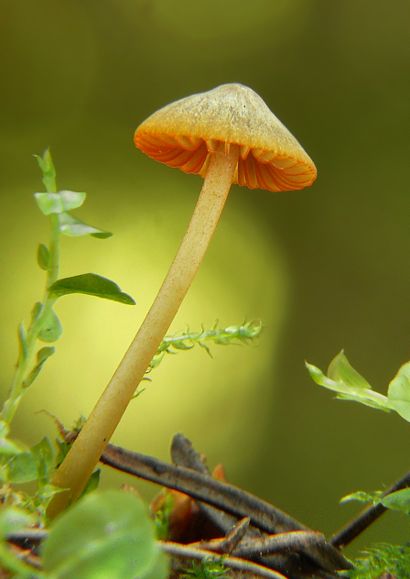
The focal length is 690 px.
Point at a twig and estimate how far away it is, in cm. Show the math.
Pixel: (221, 499)
Edge pixels: (107, 446), (350, 563)
Size in the image = sqrt((350 - 107)^2 + (563 - 446)^2) = 270 px
Actual size ≈ 1.7 cm
Distance = focal length * actual size / size in the image = 690 * 1.7 / 270 = 4.3 cm
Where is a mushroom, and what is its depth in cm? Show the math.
Pixel: (221, 161)
Edge pixels: (49, 513), (251, 92)
Size in the image = sqrt((251 - 49)^2 + (513 - 92)^2) = 467 px
Actual size ≈ 3.2 cm
Distance = focal length * actual size / size in the image = 690 * 3.2 / 467 = 4.7 cm
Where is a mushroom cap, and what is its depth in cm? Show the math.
Pixel: (223, 130)
Edge pixels: (146, 119), (313, 163)
Size in the image = sqrt((313 - 146)^2 + (163 - 119)^2) = 173 px
Actual size ≈ 1.2 cm
Distance = focal length * actual size / size in the image = 690 * 1.2 / 173 = 4.8 cm
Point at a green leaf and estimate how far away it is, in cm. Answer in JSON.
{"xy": [90, 288], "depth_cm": 4.0}
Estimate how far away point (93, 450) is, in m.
0.043
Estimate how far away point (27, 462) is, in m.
0.037
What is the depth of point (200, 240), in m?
0.049
